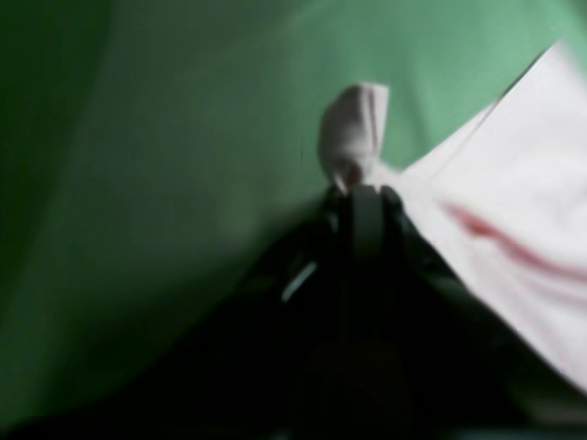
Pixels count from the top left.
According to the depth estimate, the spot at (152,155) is 219 mm from the camera.
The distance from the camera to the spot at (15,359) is 171 mm.
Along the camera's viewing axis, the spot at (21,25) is 223 mm out.
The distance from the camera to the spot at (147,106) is 228 mm.
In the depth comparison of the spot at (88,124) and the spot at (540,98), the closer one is the spot at (88,124).
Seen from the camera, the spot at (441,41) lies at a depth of 333 mm.
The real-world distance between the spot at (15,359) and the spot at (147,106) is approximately 141 mm.
